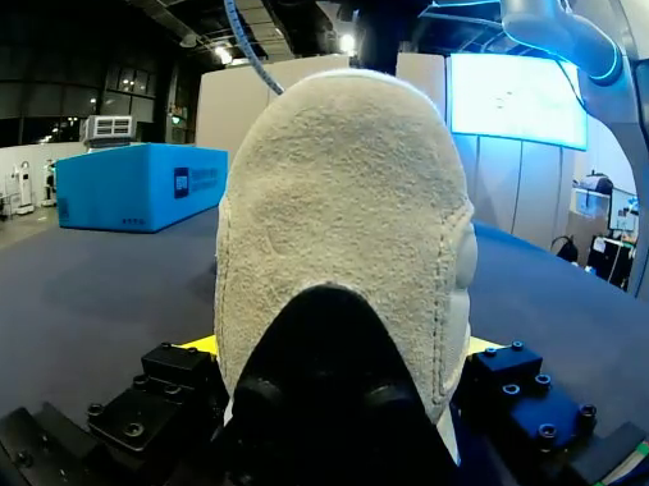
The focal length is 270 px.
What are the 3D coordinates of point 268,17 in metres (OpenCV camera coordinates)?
(-1.170, -4.239, 3.724)

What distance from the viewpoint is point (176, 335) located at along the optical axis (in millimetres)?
149

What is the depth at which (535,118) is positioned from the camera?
1.261 metres

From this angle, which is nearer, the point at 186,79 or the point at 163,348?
the point at 163,348

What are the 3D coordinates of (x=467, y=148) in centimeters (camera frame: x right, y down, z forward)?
(109.9, -72.1, 178.6)

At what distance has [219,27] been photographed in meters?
4.012

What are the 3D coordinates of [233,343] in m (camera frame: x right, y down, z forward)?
(-0.021, 0.023, 0.057)

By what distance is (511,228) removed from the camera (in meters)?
2.070

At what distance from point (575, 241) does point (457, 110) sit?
1856 mm

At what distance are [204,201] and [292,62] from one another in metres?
2.155

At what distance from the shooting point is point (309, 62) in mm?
2009

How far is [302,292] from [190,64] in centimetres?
703.7

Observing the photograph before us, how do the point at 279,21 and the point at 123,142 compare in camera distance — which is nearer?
the point at 123,142

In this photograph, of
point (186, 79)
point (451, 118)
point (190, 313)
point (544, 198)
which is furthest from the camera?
point (186, 79)

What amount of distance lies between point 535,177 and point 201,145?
3271mm

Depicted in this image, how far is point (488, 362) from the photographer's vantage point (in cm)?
6.5

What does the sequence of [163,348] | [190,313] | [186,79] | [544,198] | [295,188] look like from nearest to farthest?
[295,188], [163,348], [190,313], [544,198], [186,79]

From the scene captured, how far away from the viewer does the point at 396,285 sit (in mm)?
51

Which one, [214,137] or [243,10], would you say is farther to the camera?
[243,10]

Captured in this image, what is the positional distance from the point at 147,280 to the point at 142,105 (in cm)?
650.3

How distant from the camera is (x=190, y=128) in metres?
5.181

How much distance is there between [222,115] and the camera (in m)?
2.327

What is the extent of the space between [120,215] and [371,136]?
468 mm
